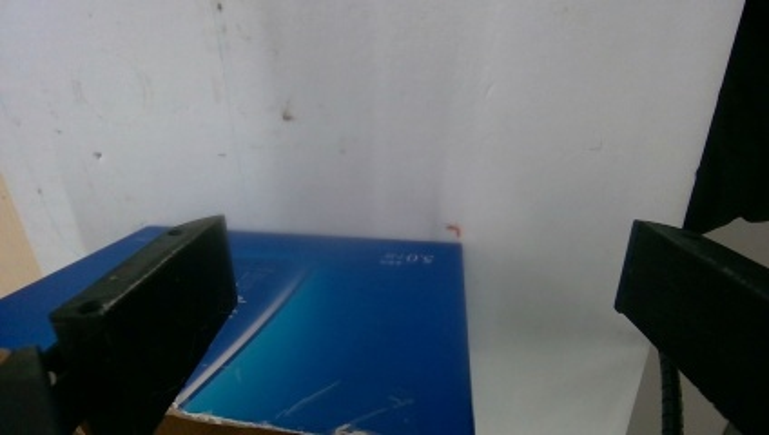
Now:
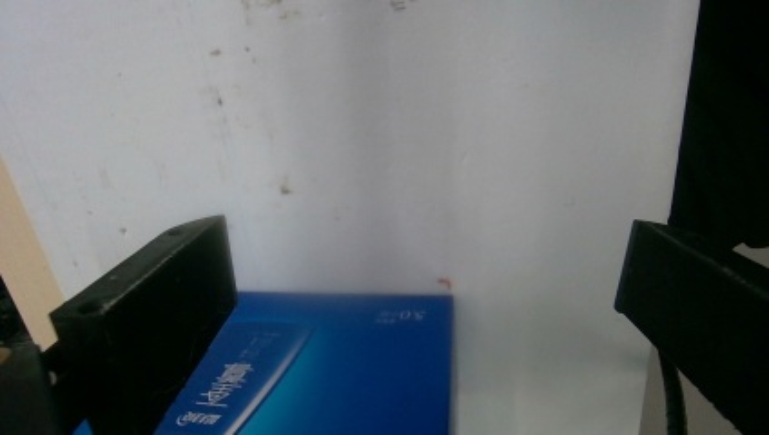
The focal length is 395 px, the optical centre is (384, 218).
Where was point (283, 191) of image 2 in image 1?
[285, 117]
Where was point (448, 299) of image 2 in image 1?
[457, 248]
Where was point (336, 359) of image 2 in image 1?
[339, 296]
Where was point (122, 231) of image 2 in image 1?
[96, 155]
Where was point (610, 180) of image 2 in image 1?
[642, 123]
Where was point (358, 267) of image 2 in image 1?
[361, 208]
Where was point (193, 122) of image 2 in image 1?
[186, 29]
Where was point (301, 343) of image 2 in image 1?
[299, 279]
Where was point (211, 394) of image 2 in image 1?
hidden
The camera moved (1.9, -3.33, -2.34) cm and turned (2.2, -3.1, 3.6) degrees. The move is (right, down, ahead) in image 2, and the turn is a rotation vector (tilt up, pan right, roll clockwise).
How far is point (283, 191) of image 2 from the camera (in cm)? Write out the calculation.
Same point in image 1: (285, 117)
Lens distortion: small
With the camera's turn undone = (285, 117) rotated by (-2.2, 3.1, -3.6) degrees = (303, 140)
Parallax in y = 140 - 191 = -51 px
Pixels from centre = 140 - 218 = -78 px
Depth = (focal length * move down - pixels from centre * move ahead) / parallax = (395 * (-3.33) - (-78) * (-2.34)) / (-51) = (-1315.35 - 182.52) / (-51) = -1497.87 / (-51) = 29.4 cm
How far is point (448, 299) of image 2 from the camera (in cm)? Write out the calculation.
Same point in image 1: (457, 248)
Lens distortion: small
With the camera's turn undone = (457, 248) rotated by (-2.2, 3.1, -3.6) degrees = (482, 258)
Parallax in y = 258 - 299 = -41 px
Pixels from centre = 258 - 218 = 40 px
Depth = (focal length * move down - pixels from centre * move ahead) / parallax = (395 * (-3.33) - 40 * (-2.34)) / (-41) = (-1315.35 - (-93.6)) / (-41) = -1221.75 / (-41) = 29.8 cm
